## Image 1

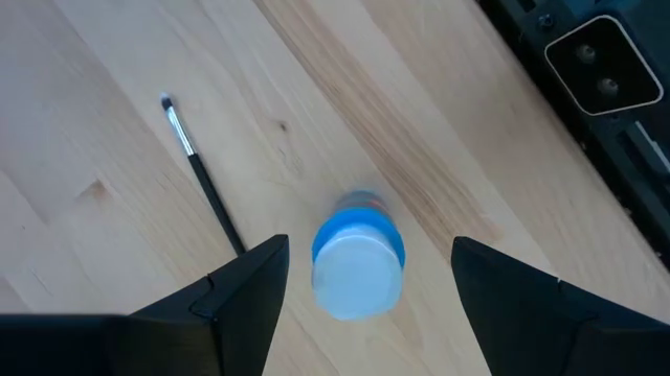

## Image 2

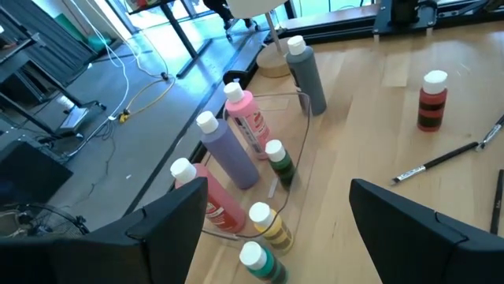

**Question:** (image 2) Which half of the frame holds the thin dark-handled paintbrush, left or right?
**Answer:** right

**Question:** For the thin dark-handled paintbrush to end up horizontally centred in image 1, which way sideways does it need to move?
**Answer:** right

